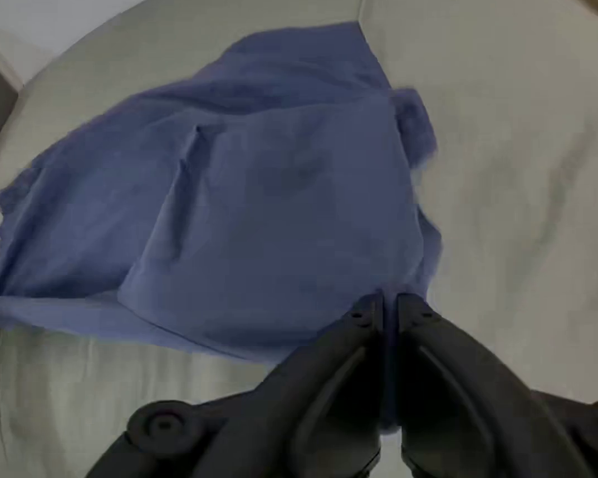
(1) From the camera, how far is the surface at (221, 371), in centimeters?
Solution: 21.2 cm
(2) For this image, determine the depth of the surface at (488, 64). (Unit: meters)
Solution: 0.223 m
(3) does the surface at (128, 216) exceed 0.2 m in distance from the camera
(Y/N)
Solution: Y
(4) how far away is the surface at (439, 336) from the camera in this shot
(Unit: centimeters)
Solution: 8.0 cm
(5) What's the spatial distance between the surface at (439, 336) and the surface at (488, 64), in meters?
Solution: 0.273 m
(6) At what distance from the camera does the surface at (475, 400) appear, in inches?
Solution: 2.2 in
